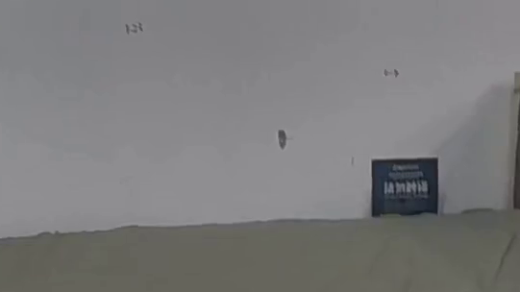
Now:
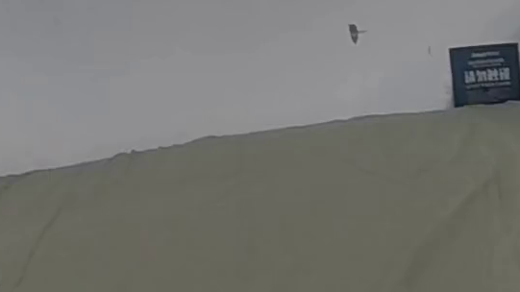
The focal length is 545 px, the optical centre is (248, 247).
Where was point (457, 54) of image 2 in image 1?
[378, 165]
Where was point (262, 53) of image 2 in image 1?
[192, 149]
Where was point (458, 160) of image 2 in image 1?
[371, 271]
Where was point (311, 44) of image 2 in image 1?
[240, 145]
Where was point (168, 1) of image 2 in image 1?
[107, 88]
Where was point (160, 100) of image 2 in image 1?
[87, 184]
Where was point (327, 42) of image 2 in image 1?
[255, 145]
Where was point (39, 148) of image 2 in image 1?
out of view
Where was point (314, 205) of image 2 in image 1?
out of view
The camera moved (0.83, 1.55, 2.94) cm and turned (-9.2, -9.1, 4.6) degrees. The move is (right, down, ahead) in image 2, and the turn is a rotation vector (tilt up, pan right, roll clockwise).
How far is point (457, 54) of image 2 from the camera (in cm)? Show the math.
In image 1: (378, 165)
Lens distortion: too large to triangulate
Depth by eye ~ 117.8 cm
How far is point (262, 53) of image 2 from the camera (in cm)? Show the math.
In image 1: (192, 149)
Lens distortion: too large to triangulate
Depth by eye ~ 121.9 cm
